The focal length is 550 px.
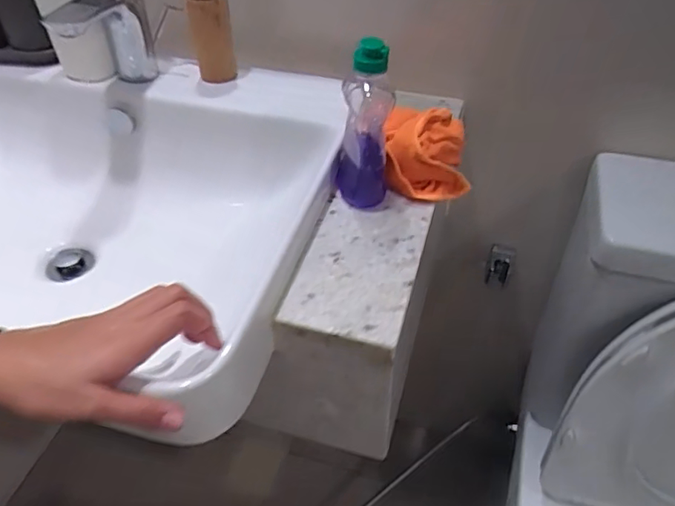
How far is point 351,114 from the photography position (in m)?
0.528

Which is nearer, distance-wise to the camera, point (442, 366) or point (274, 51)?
point (274, 51)

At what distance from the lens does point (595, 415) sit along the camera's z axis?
68.8 centimetres

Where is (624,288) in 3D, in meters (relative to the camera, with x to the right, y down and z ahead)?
(0.341, 0.043, 0.653)

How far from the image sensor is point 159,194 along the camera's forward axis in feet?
2.282

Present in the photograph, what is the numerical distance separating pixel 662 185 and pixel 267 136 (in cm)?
49.0

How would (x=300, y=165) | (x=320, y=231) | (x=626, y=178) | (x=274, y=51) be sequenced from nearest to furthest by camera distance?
1. (x=320, y=231)
2. (x=300, y=165)
3. (x=626, y=178)
4. (x=274, y=51)

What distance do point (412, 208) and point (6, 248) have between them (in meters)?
0.534

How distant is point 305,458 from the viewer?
1.293 meters

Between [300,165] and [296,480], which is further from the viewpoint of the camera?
[296,480]

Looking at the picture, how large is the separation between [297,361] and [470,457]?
807mm

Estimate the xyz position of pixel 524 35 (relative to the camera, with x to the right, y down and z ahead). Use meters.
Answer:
(0.248, -0.288, 0.732)

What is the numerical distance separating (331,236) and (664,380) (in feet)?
1.379

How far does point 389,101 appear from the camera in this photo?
0.528 meters

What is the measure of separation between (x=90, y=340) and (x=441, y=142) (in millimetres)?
401

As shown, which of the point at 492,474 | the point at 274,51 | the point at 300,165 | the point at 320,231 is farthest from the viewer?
the point at 492,474

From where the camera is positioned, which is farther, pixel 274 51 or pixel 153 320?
pixel 274 51

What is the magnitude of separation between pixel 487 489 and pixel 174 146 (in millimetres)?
905

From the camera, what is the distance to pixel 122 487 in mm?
1155

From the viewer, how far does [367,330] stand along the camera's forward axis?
0.458m

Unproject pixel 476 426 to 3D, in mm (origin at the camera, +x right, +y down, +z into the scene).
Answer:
(303, 377, 1200)

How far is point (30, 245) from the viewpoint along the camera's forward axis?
2.364ft

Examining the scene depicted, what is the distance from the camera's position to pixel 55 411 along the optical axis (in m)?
0.351
